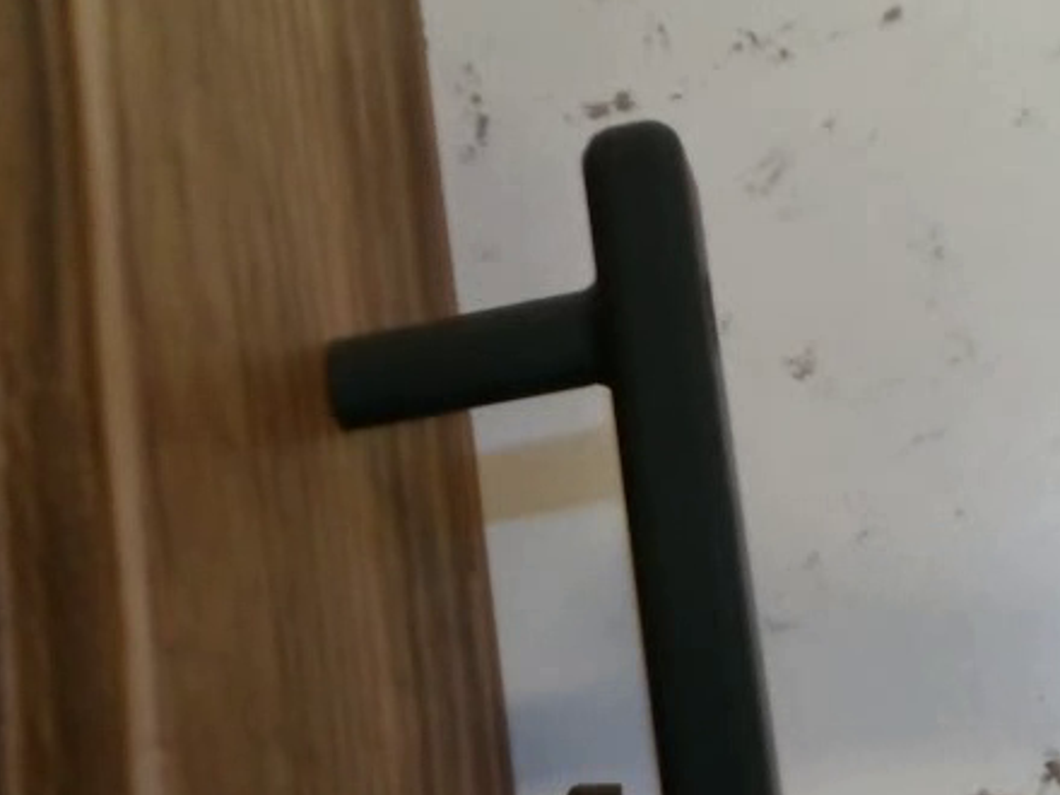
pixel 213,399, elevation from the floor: 10.3 centimetres
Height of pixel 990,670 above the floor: 0.0 centimetres
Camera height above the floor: 25.6 centimetres
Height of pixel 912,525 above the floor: 0.0 centimetres
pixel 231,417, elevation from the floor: 9.9 centimetres
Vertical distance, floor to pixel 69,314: 12.6 centimetres
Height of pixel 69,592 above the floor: 12.8 centimetres
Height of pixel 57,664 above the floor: 12.9 centimetres
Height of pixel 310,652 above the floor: 8.4 centimetres
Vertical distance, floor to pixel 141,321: 11.6 centimetres
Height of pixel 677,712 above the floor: 7.2 centimetres
